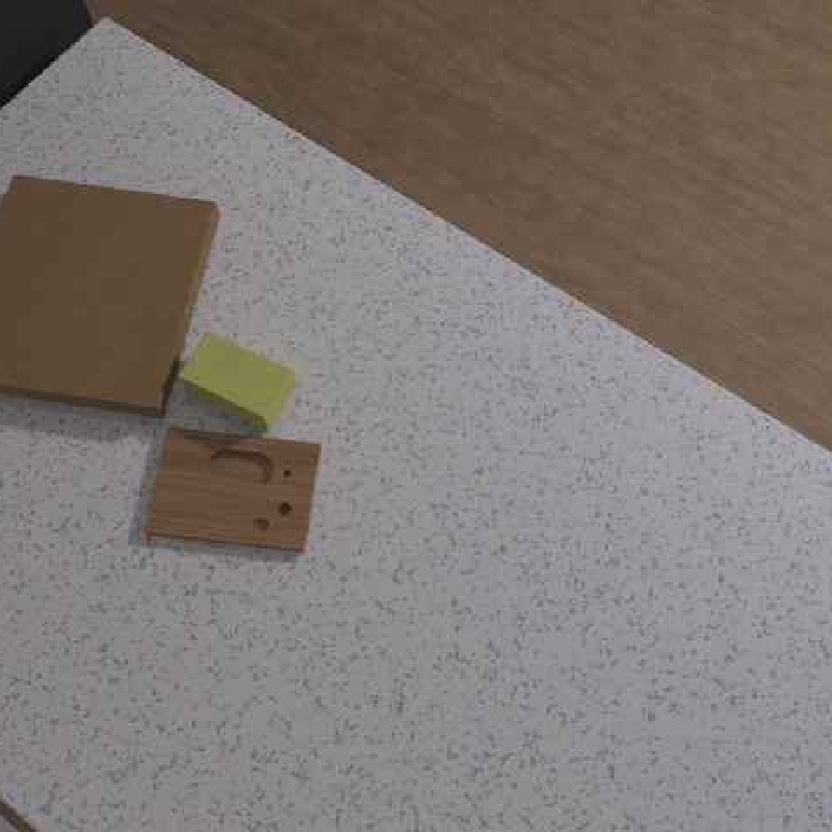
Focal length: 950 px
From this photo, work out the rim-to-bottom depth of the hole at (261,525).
4 mm
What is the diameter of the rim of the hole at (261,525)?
13 mm
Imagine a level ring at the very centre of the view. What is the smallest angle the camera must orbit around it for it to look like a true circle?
23°
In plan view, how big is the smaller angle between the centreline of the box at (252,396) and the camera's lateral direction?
26°
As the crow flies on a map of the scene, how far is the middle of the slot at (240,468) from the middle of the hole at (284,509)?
55 mm
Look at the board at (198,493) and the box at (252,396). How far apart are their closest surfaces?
9 mm
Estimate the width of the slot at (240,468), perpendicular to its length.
32 mm
